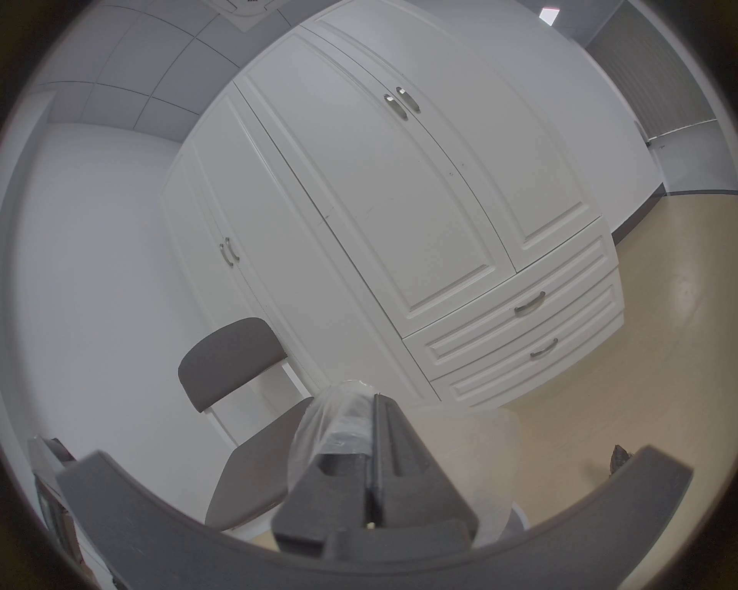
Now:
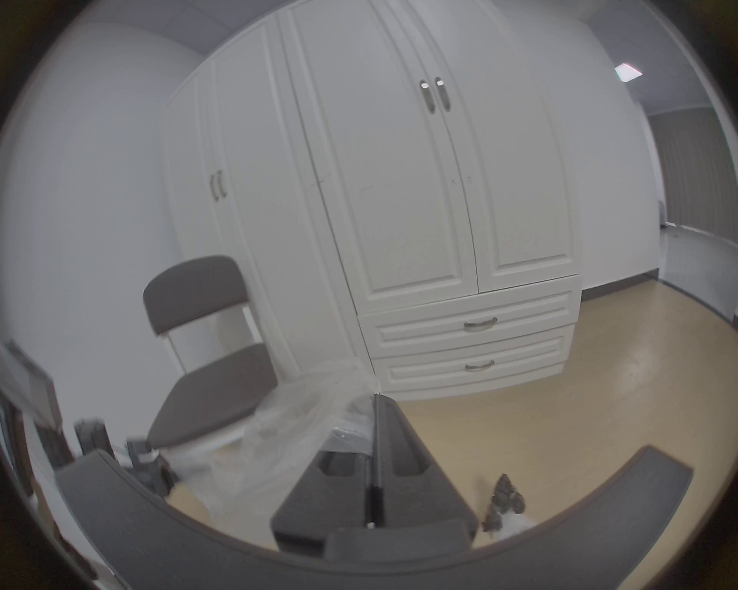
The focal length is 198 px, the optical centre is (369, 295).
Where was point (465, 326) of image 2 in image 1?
[515, 312]
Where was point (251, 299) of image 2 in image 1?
[289, 354]
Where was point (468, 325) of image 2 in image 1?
[518, 309]
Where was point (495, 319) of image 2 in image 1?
[542, 294]
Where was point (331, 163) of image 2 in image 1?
[330, 197]
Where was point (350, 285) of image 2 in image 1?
[385, 310]
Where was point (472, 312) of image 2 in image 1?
[518, 294]
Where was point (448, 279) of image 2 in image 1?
[482, 270]
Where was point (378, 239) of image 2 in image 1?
[399, 254]
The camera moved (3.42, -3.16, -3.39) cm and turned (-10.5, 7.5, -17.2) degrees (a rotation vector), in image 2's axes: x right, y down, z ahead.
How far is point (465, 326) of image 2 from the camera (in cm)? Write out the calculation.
Match in image 1: (515, 312)
Lens distortion: too large to triangulate
Depth: about 60.5 cm
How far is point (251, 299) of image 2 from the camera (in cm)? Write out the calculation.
Match in image 1: (289, 354)
Lens distortion: too large to triangulate
Depth: about 72.9 cm
